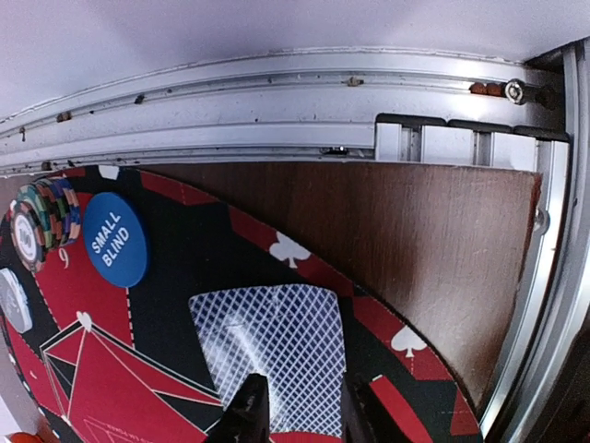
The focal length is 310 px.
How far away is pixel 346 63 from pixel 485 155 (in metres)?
0.073

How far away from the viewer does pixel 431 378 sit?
11.2 centimetres

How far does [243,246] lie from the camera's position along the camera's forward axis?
120 millimetres

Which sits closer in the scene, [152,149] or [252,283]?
[252,283]

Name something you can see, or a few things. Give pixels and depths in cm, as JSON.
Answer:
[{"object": "blue disc", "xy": [115, 238], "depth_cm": 13.4}]

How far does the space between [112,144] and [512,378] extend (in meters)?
0.250

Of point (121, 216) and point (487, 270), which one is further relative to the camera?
point (121, 216)

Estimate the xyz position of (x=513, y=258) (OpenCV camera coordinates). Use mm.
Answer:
(80, 15, 97)

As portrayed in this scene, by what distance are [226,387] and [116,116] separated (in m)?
0.168

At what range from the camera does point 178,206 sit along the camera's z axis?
125mm

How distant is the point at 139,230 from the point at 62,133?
0.141 metres

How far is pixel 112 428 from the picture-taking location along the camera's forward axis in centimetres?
19.5

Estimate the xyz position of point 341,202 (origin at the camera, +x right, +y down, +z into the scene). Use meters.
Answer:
(0.015, -0.006, 0.110)

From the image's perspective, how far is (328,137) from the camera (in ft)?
0.406

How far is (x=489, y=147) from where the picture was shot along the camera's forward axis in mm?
108

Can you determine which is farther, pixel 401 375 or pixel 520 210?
pixel 401 375

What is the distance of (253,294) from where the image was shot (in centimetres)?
12.0

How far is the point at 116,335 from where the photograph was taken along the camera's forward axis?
15.7 centimetres
